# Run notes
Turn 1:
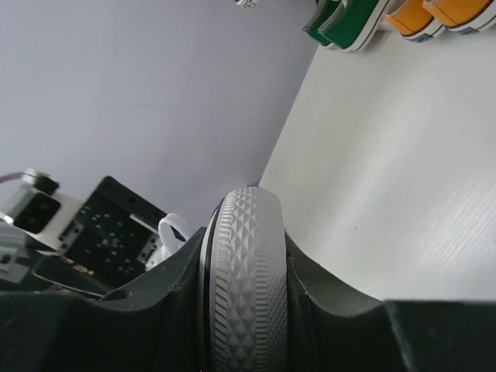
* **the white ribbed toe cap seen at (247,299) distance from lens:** 3.6 inches.
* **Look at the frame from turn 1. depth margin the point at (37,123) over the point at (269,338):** 24.7 inches.
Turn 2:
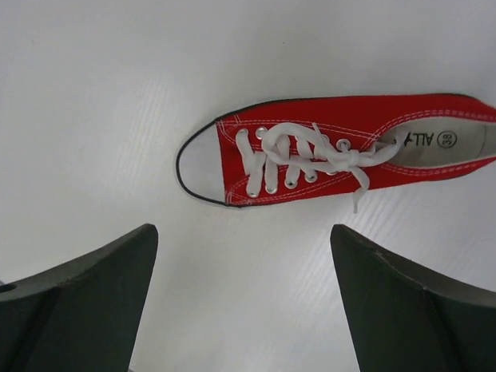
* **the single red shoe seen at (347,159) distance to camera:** 8.4 inches.
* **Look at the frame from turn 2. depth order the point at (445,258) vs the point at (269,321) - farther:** The point at (269,321).
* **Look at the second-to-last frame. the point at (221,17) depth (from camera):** 27.6 inches.
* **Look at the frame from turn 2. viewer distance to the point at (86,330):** 3.3 inches.
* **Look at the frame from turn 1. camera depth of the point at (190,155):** 33.4 inches.
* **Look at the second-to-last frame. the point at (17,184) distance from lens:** 30.5 inches.
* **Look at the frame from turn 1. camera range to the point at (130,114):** 29.9 inches.
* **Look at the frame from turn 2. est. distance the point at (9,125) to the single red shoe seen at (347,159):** 14.9 inches.
